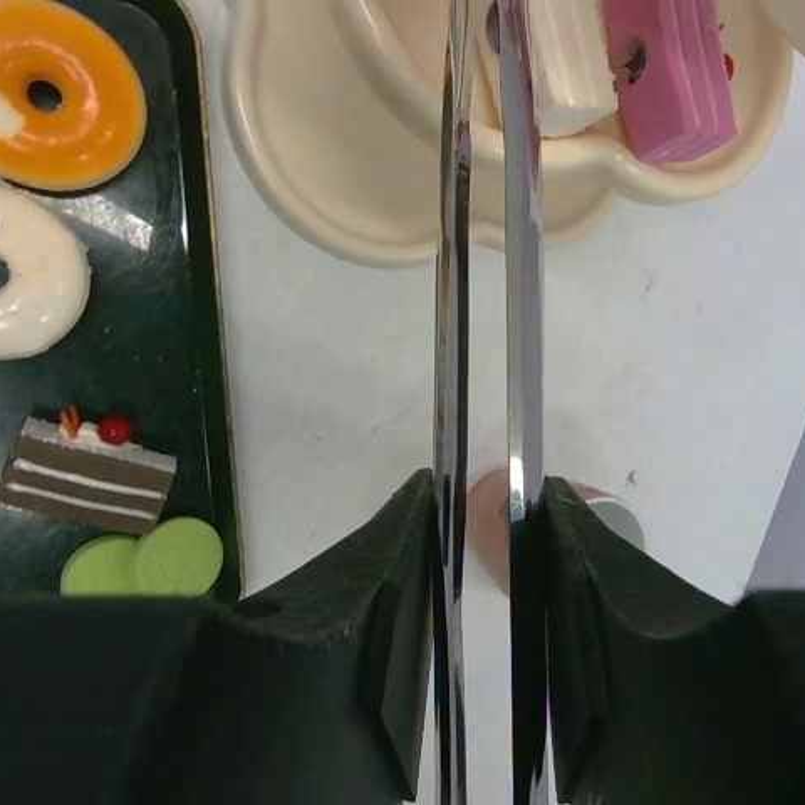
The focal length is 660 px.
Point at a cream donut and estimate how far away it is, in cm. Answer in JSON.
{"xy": [19, 319], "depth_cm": 26.1}
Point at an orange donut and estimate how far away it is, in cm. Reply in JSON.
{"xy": [32, 49], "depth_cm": 24.8}
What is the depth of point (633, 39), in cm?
24.6
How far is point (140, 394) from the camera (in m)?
0.316
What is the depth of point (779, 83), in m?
0.296
